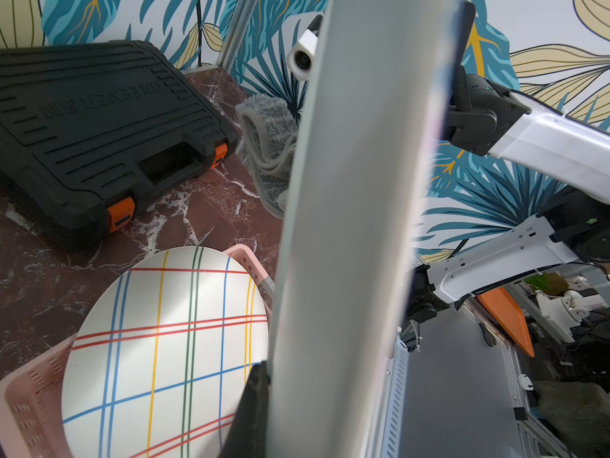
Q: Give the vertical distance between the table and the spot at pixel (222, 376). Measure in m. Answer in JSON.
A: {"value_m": 0.024}
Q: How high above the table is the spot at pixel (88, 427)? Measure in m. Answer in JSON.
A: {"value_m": 0.055}
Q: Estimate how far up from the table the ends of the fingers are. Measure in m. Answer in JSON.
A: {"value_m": 0.307}
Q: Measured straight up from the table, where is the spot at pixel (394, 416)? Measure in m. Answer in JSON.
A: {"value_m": 0.000}
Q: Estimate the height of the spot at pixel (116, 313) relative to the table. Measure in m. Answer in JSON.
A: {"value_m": 0.087}
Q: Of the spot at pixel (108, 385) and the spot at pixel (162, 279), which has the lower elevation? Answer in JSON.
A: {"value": "spot at pixel (108, 385)"}
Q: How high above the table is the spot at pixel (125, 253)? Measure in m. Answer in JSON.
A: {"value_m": 0.000}
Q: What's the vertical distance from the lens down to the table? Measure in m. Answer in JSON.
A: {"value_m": 0.400}
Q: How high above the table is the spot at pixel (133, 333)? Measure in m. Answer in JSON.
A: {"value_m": 0.073}
